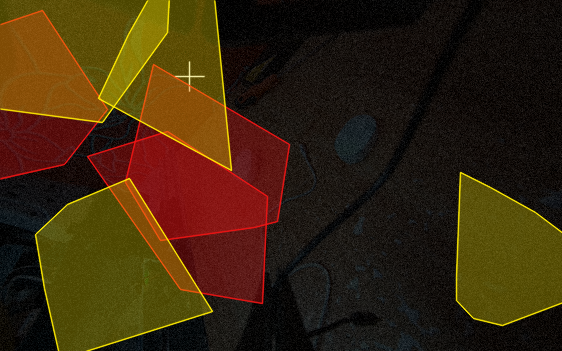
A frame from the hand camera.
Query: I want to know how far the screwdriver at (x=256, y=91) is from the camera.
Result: 17 in.
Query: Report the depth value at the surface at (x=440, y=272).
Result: 6 in.
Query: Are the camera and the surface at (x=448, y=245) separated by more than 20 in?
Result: No.
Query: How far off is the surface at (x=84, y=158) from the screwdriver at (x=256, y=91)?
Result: 19 in.
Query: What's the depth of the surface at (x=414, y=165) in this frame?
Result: 8 in.
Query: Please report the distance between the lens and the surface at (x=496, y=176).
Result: 7 in.
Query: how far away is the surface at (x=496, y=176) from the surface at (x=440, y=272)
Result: 4 in.
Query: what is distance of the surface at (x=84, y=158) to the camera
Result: 20 in.
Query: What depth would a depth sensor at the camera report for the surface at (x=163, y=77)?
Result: 20 in.
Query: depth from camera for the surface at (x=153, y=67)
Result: 19 in.
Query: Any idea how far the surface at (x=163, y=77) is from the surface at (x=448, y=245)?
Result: 25 in.
